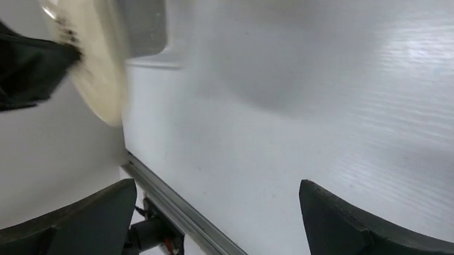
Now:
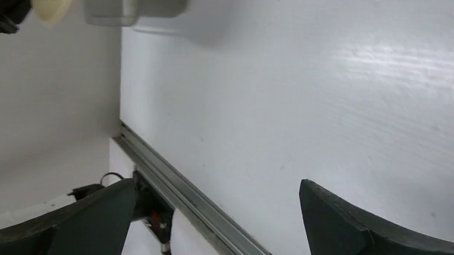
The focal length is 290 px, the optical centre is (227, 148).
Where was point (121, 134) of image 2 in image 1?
[129, 162]
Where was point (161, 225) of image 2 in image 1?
[175, 251]
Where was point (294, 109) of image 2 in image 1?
[279, 137]
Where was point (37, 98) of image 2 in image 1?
[46, 138]
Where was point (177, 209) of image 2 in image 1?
[187, 234]
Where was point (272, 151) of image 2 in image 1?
[264, 178]
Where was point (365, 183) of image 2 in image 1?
hidden
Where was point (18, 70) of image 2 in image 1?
[25, 115]
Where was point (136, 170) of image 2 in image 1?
[146, 198]
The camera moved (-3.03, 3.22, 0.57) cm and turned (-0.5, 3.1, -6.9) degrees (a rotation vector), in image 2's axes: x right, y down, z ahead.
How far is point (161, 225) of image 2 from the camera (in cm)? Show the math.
Match in image 1: (175, 251)
Lens distortion: small
Corrected for the turn = (175, 251) rotated by (0.5, -3.1, 6.9) degrees = (147, 241)
Parallax in y = 241 − 225 = 16 px
Pixels from centre = 241 − 148 = 93 px
Depth = (focal length × move down − pixels from centre × move ahead) / parallax = (290 × 3.22 − 93 × 0.57) / 16 = (933.8 − 53.01) / 16 = 880.79 / 16 = 55.0 cm
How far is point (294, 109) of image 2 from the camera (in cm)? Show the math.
Match in image 1: (279, 137)
Lens distortion: small
Corrected for the turn = (279, 137) rotated by (0.5, -3.1, 6.9) degrees = (264, 140)
Parallax in y = 140 − 109 = 31 px
Pixels from centre = 140 − 148 = -8 px
Depth = (focal length × move down − pixels from centre × move ahead) / parallax = (290 × 3.22 − (-8) × 0.57) / 31 = (933.8 − (-4.56)) / 31 = 938.36 / 31 = 30.3 cm
